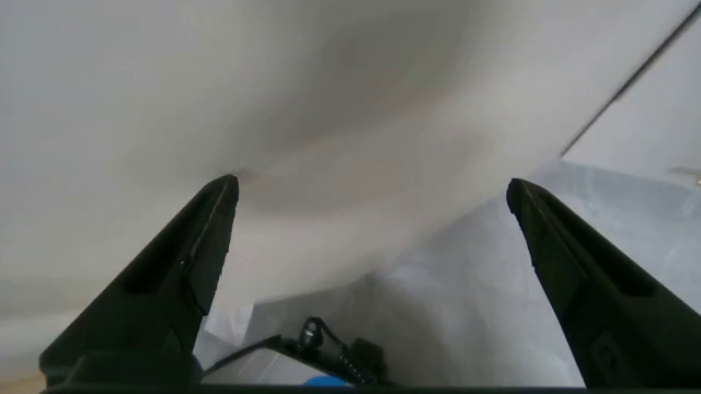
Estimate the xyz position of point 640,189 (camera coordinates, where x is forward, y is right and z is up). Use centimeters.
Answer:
(60.9, 50.0, 1.0)

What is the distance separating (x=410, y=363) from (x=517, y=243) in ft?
1.00

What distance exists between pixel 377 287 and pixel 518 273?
267 millimetres

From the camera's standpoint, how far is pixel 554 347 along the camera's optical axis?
0.62 m

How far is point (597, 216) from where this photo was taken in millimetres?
624

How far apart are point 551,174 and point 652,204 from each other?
160mm

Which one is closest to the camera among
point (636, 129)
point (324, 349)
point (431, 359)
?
point (636, 129)

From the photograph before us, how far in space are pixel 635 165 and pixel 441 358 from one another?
447 mm

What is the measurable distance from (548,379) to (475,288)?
0.19m

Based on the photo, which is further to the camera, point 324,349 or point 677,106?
point 324,349

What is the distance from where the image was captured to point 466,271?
681mm

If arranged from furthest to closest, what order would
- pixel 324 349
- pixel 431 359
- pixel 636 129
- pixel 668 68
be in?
pixel 431 359, pixel 324 349, pixel 636 129, pixel 668 68

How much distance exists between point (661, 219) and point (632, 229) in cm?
4.4

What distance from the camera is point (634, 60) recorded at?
0.933ft

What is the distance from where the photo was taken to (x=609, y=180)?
62.7 centimetres

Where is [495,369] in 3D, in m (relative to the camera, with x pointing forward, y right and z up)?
(0.641, 0.264, -0.313)

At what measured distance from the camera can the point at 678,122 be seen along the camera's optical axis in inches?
13.34

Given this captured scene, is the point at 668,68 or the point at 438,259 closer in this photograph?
the point at 668,68

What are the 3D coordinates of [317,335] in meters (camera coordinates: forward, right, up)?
(0.529, -0.047, -0.207)

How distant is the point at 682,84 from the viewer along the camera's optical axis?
0.29 meters

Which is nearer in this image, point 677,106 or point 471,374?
point 677,106

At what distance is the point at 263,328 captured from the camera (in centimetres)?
77.2

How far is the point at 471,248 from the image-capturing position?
2.244 ft
